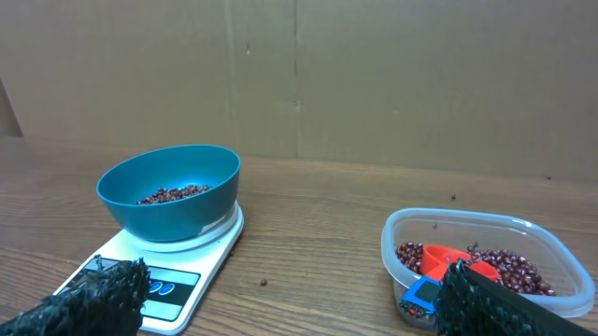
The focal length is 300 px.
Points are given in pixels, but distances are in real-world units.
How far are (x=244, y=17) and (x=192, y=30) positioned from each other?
11.5 centimetres

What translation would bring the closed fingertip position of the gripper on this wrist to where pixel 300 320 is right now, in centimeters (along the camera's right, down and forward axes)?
(0.4, 11.5, 19.9)

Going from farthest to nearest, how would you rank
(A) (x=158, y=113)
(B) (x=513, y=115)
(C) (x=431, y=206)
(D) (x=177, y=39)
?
(A) (x=158, y=113), (D) (x=177, y=39), (B) (x=513, y=115), (C) (x=431, y=206)

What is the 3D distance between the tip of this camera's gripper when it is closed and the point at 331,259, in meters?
0.290

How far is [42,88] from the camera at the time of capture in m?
0.770

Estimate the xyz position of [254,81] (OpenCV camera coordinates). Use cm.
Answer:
(-8.5, -17.3, 61.7)

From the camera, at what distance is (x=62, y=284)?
34.5 cm

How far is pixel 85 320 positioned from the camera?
0.068 m

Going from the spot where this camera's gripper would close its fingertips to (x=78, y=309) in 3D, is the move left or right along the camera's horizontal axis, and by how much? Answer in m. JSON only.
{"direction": "left", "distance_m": 0.047}

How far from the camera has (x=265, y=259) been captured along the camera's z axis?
37.2 centimetres

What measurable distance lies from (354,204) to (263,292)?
0.700 feet

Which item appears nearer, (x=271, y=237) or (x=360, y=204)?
(x=271, y=237)

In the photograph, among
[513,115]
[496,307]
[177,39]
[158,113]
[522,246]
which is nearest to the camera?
[496,307]

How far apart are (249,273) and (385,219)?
0.688ft

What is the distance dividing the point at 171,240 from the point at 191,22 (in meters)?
0.459

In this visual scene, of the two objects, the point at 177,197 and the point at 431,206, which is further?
the point at 431,206

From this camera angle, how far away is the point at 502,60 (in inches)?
19.29

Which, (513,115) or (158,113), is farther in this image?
(158,113)

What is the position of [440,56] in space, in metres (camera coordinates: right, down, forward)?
(0.245, -0.187, 0.512)

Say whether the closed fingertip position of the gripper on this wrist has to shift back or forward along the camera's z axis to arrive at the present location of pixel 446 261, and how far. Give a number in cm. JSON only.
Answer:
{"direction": "forward", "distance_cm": 19.8}

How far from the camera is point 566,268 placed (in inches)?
10.11

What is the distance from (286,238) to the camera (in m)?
0.409

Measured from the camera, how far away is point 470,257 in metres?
0.302

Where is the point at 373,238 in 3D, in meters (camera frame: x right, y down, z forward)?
(0.102, 0.096, 0.404)

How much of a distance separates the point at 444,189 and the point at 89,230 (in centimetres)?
56.3

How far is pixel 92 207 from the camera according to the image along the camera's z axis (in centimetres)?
49.5

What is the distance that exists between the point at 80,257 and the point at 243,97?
1.308ft
